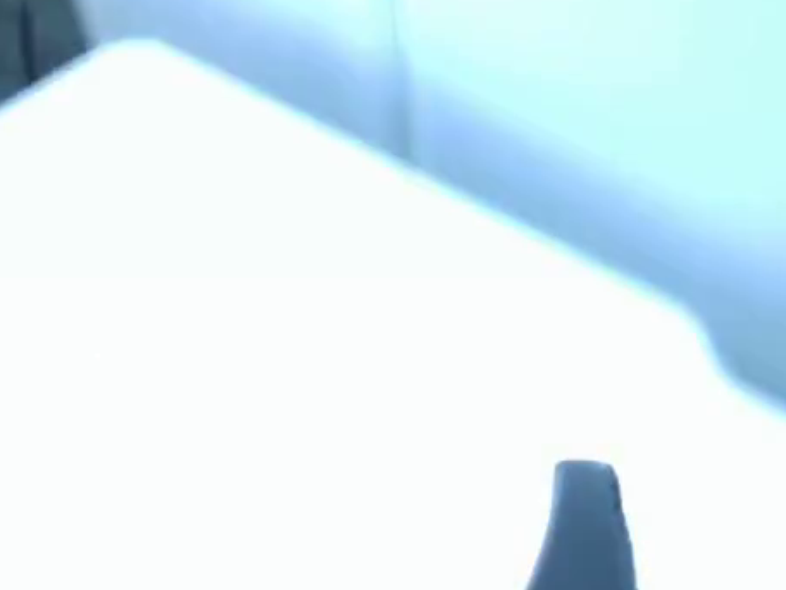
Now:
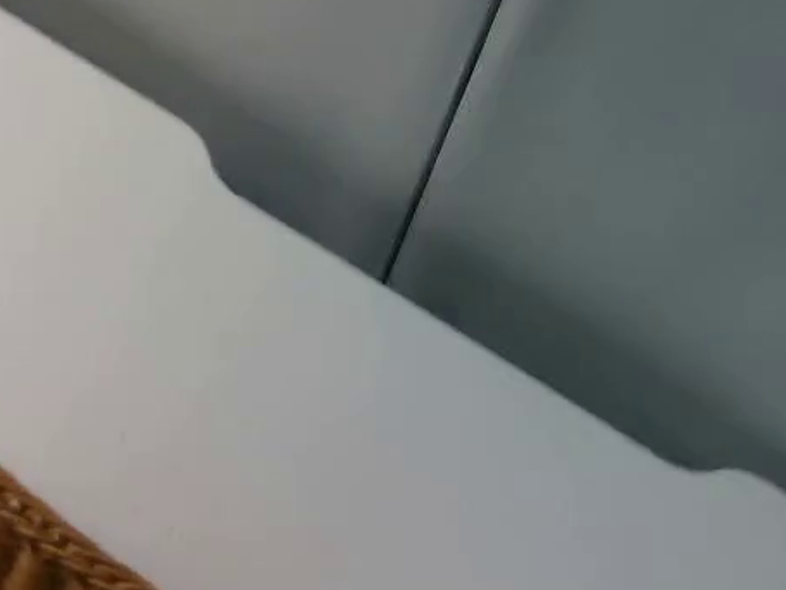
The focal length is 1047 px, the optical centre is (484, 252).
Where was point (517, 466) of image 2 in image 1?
out of view
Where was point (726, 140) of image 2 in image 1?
out of view
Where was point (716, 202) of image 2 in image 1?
out of view
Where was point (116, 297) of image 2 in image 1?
hidden
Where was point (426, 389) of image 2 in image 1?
out of view
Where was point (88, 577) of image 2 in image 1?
out of view
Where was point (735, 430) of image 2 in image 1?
out of view
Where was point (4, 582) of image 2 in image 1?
out of view
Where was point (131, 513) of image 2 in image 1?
out of view
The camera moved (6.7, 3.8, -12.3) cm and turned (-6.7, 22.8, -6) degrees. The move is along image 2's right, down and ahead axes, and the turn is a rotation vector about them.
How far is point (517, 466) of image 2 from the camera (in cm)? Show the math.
Match in image 1: out of view, so can't triangulate
Estimated depth ≈ 62.5 cm
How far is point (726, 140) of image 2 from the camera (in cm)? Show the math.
Match in image 1: out of view, so can't triangulate
Estimated depth ≈ 54.2 cm
